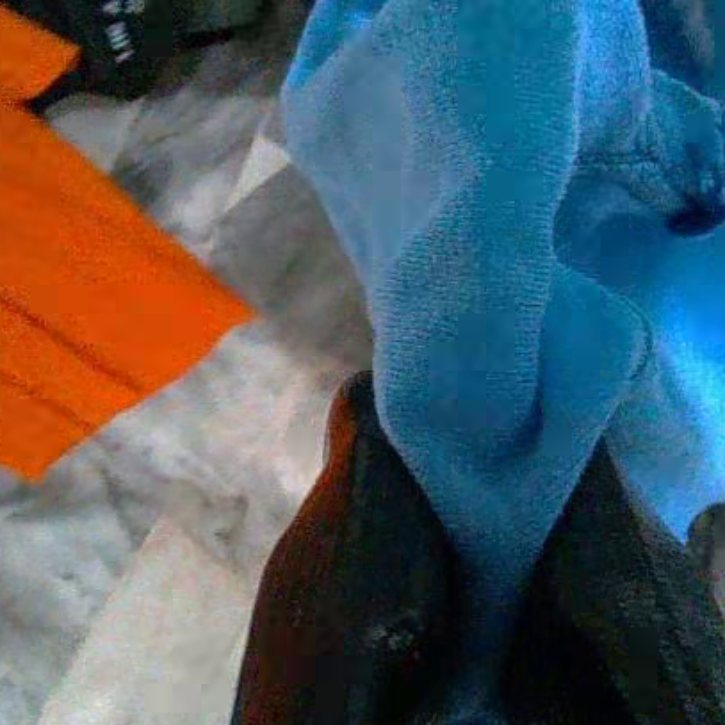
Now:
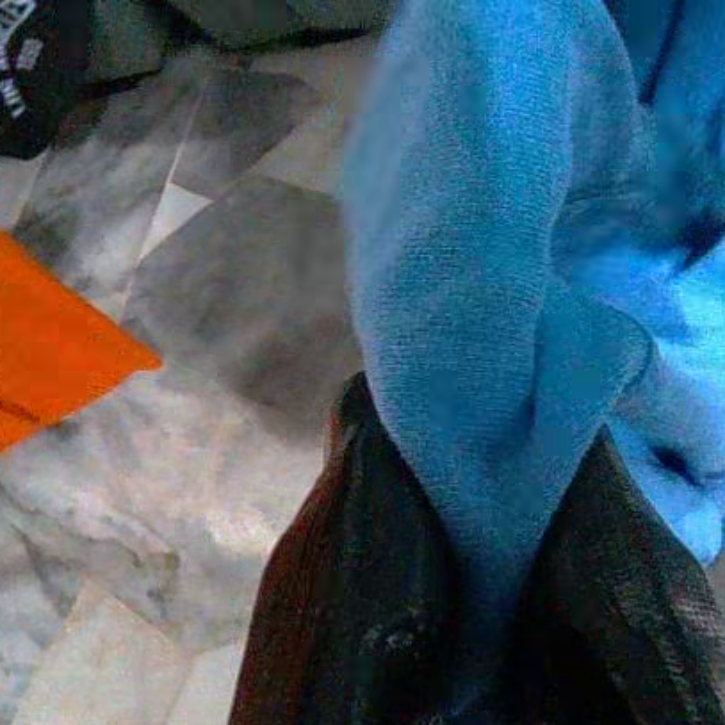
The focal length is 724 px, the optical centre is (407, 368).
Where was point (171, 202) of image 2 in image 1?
[259, 155]
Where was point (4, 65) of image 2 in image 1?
[115, 8]
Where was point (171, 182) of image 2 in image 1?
[260, 136]
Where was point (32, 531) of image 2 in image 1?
[112, 466]
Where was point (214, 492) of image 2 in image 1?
[285, 442]
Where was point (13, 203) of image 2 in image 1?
[114, 147]
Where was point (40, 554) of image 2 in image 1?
[117, 488]
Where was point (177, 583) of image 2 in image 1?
[244, 526]
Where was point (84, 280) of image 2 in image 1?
[174, 227]
